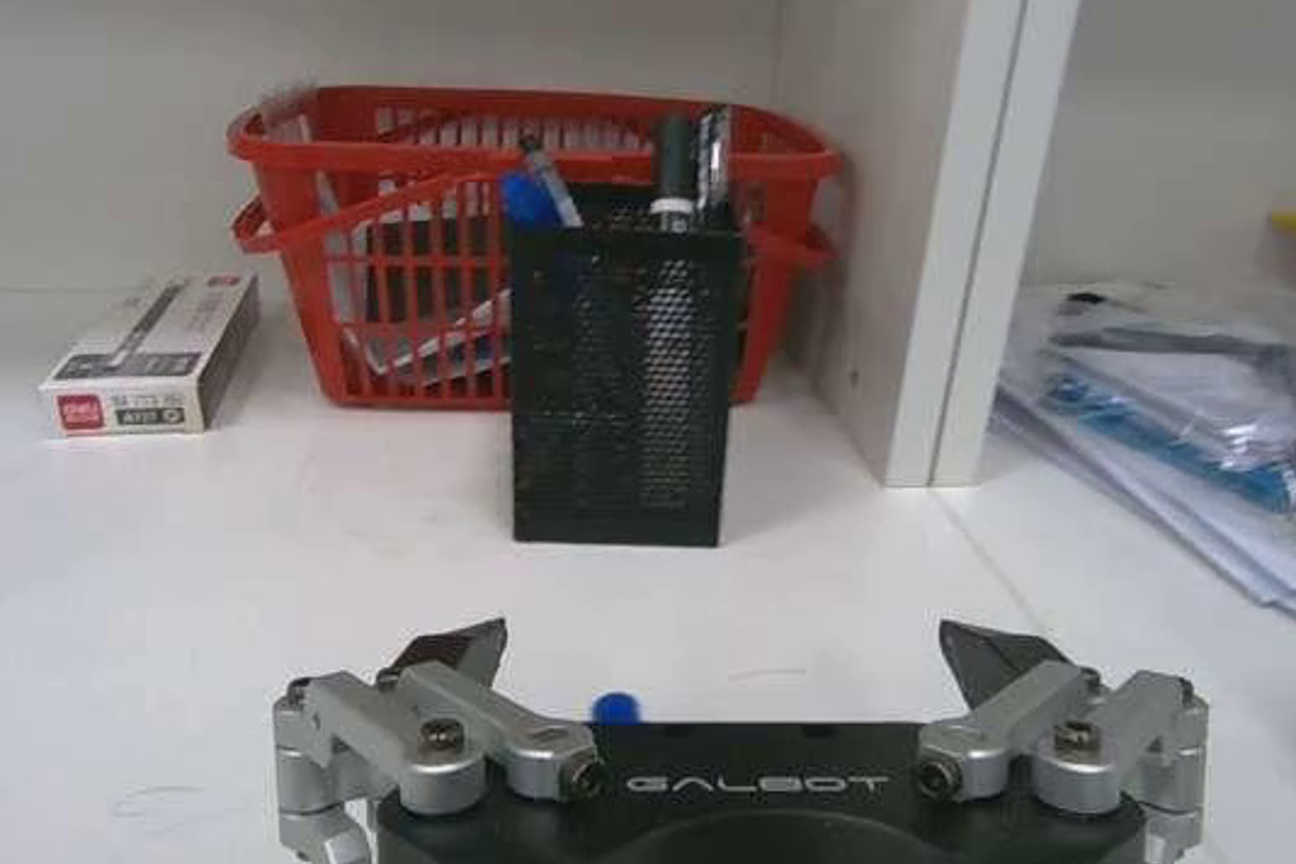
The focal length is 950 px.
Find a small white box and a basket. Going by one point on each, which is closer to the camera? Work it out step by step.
Small white box: at (151, 367), depth ≈ 38.4 cm
Basket: at (622, 304), depth ≈ 29.0 cm
Comparison: 29.0 < 38.4
Answer: basket
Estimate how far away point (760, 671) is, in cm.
27.3
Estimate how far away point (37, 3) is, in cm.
46.3
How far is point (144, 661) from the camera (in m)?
0.26
